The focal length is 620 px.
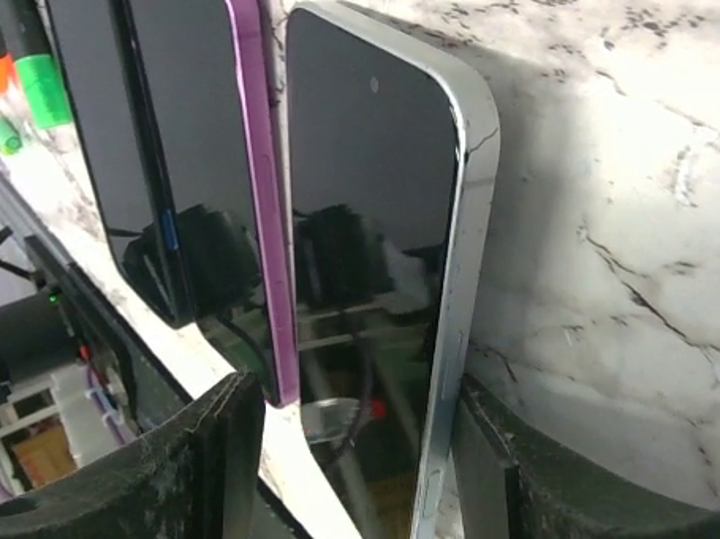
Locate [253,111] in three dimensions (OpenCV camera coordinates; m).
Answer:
(-0.027, -0.041, 0.165)

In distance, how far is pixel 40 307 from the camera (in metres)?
0.472

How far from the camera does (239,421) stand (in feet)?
0.400

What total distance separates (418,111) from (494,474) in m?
0.063

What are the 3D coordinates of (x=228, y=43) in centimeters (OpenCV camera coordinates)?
(-3.2, -5.6, 15.7)

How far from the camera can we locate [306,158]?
0.501 ft

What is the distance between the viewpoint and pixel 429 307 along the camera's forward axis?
122mm

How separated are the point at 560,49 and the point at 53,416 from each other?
2.856m

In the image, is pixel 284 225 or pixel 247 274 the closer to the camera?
pixel 284 225

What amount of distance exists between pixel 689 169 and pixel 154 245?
214 mm

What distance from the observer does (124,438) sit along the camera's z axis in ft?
1.785

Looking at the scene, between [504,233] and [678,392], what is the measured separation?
1.70 inches

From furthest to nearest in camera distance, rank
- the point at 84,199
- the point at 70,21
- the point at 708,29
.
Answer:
the point at 84,199 > the point at 70,21 > the point at 708,29

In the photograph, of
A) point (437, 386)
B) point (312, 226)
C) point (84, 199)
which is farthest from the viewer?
point (84, 199)

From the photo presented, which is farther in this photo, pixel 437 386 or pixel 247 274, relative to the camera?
pixel 247 274

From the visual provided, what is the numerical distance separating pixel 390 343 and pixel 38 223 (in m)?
0.461

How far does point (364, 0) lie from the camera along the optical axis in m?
0.131

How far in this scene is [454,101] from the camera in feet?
0.337

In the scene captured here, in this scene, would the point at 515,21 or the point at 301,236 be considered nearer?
the point at 515,21

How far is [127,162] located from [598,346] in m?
0.198

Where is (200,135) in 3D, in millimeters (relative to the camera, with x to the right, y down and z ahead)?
(-48, -41, 192)

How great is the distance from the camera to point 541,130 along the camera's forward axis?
4.25 inches

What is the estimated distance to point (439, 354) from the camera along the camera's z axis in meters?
0.125
